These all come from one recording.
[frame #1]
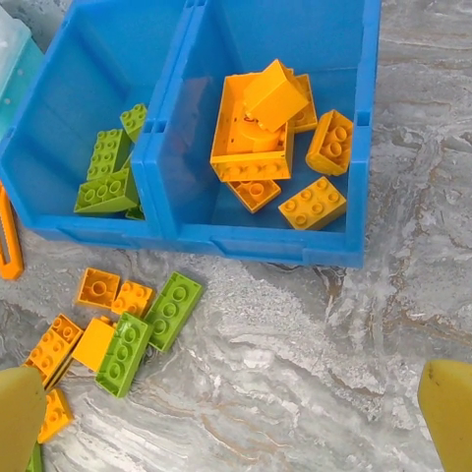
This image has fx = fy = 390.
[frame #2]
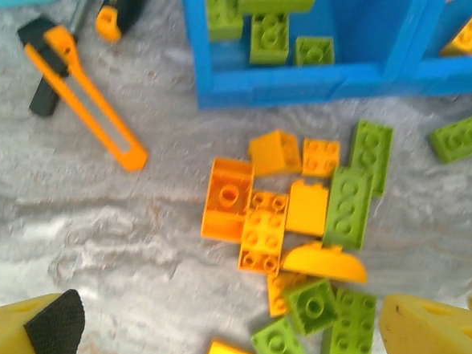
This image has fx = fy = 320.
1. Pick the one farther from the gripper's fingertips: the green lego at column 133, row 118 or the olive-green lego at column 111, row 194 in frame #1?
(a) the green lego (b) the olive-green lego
(a) the green lego
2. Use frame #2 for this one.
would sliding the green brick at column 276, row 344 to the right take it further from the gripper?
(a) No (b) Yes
(b) Yes
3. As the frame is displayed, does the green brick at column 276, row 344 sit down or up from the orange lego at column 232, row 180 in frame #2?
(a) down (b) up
(a) down
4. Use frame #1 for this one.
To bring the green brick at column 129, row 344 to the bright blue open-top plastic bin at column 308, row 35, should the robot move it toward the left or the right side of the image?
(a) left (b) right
(b) right
